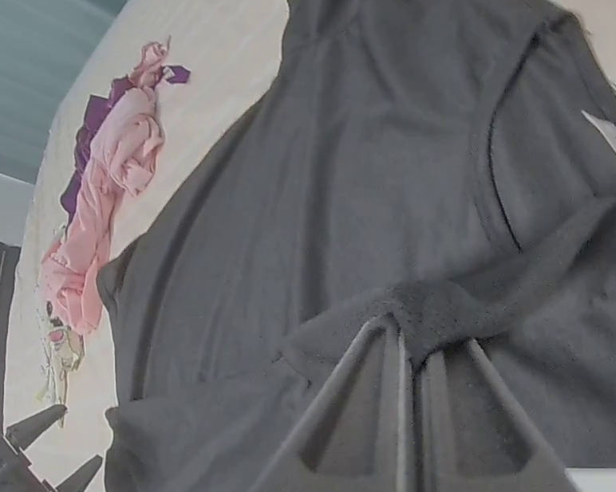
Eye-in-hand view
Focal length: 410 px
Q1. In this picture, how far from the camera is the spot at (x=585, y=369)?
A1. 14.5cm

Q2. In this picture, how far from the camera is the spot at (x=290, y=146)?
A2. 33.0cm

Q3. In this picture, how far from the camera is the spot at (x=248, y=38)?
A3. 44.1cm

